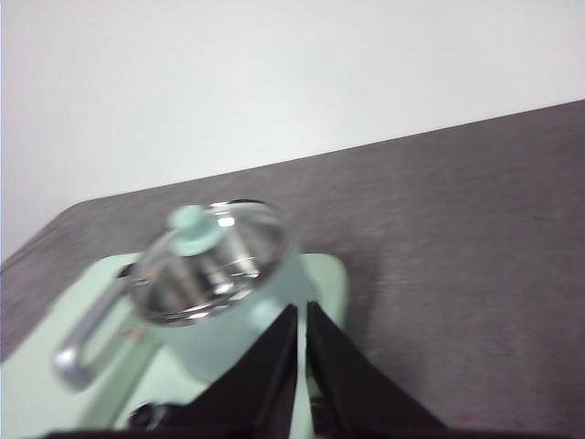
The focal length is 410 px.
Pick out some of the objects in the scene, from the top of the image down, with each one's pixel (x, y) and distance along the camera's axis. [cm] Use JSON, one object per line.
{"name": "light green cooking pot", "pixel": [219, 274], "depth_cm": 39.4}
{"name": "light green stove", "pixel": [128, 364], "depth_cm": 39.1}

